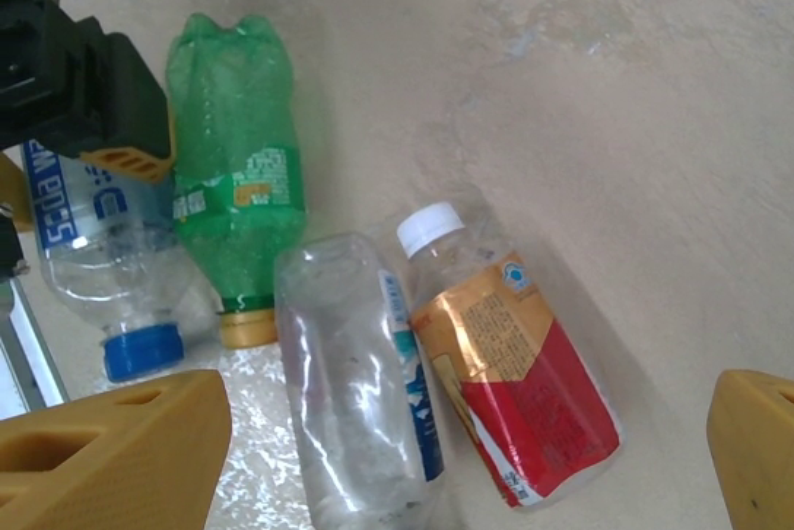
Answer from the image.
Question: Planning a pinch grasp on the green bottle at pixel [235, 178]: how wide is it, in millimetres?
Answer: It's about 56 millimetres across.

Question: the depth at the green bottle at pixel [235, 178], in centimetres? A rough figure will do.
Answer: I'd say 26 centimetres.

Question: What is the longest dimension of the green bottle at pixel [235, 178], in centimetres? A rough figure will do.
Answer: Looks like 16 centimetres.

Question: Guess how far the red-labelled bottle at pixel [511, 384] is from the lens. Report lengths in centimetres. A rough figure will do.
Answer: Close to 23 centimetres.

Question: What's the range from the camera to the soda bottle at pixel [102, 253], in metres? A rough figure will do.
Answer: I'd estimate 0.26 metres.

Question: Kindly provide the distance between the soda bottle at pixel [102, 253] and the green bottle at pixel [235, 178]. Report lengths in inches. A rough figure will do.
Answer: Just about 3 inches.

